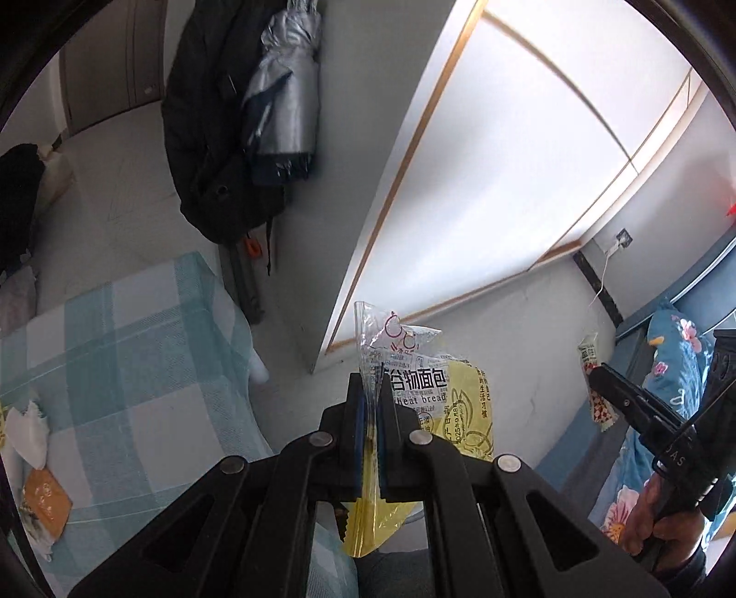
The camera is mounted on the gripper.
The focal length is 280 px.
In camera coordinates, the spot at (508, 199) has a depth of 13.9 in.
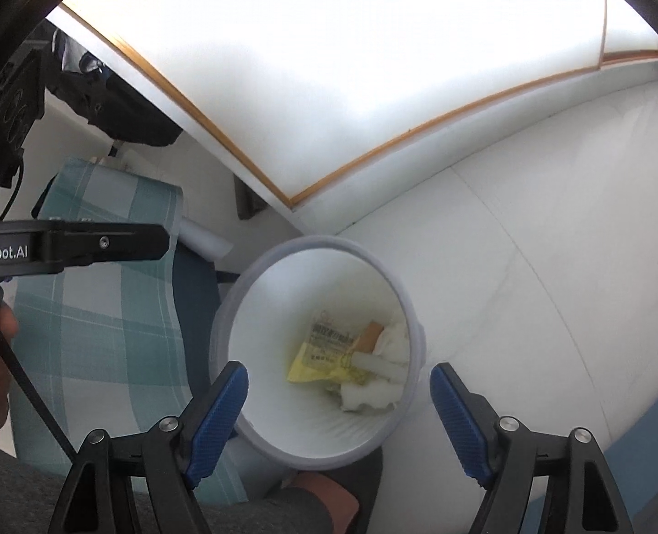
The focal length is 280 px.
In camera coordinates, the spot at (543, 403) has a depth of 9.6 in.
